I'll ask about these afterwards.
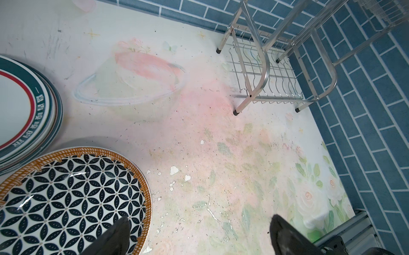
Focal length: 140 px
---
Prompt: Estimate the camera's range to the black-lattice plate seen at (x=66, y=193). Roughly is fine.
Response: From the look of it, the black-lattice plate seen at (x=66, y=193) is 228 mm from the camera.

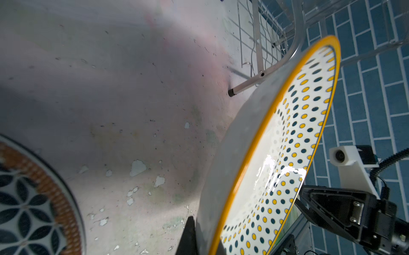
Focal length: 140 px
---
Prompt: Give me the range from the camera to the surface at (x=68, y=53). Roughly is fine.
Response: Along the camera's viewing axis, the surface at (x=68, y=53) is 147 mm out.

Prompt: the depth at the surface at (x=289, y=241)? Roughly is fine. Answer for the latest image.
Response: The surface at (x=289, y=241) lies at roughly 438 mm from the camera.

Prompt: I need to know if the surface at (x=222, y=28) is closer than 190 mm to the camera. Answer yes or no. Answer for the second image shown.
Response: no

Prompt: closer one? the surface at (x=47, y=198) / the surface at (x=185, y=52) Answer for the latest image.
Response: Comparing the surface at (x=47, y=198) and the surface at (x=185, y=52), the smaller distance from the camera belongs to the surface at (x=47, y=198).

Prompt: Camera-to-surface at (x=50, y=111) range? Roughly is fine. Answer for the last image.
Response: The range from the camera to the surface at (x=50, y=111) is 134 mm.

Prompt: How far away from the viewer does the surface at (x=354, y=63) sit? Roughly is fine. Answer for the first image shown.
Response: The camera sees the surface at (x=354, y=63) at a depth of 520 mm.

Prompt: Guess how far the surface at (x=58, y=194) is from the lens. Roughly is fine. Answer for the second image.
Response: Looking through the camera, the surface at (x=58, y=194) is about 100 mm away.

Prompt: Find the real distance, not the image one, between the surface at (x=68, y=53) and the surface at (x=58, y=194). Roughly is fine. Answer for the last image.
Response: The Euclidean distance from the surface at (x=68, y=53) to the surface at (x=58, y=194) measures 132 mm.

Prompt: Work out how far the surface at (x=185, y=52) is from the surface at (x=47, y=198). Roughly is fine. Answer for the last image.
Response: The surface at (x=185, y=52) and the surface at (x=47, y=198) sit about 249 mm from each other.

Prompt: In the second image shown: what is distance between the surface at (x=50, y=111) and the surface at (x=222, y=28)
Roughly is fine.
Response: In the real scene, the surface at (x=50, y=111) and the surface at (x=222, y=28) are separated by 349 mm, point to point.

